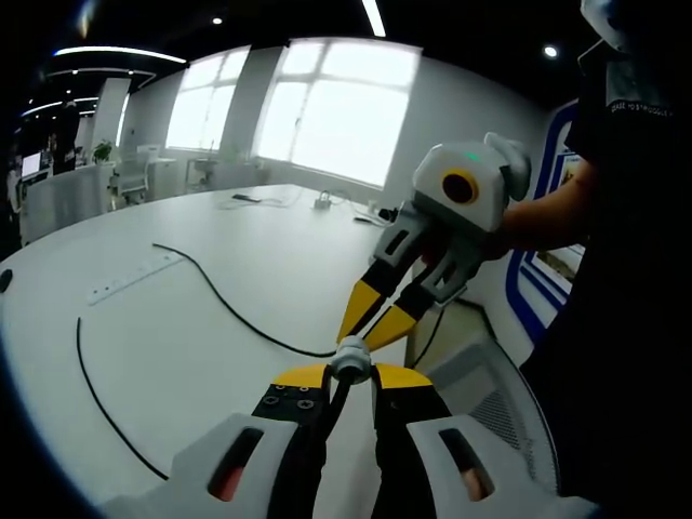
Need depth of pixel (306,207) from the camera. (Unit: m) 1.350 metres.
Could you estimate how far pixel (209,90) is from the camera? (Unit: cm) 237.8 centimetres.
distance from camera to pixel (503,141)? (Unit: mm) 130 millimetres.
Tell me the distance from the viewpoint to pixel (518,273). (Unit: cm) 177.2 centimetres.
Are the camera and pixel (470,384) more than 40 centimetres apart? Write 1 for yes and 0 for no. 0
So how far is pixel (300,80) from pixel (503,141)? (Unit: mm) 3034 millimetres.
